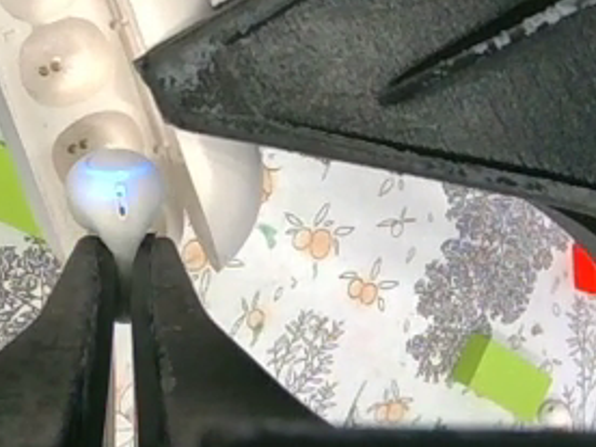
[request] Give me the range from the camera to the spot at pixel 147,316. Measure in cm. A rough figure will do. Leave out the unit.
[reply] 11
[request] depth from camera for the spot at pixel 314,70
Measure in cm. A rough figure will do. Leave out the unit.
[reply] 14
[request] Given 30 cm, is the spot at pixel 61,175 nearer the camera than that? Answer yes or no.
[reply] Yes.
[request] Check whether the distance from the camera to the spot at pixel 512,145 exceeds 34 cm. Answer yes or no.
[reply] No.
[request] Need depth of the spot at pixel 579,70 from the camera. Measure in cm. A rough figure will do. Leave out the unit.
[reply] 15
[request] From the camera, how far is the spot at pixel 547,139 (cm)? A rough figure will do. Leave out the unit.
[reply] 15
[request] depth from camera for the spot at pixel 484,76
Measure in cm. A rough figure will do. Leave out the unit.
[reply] 15
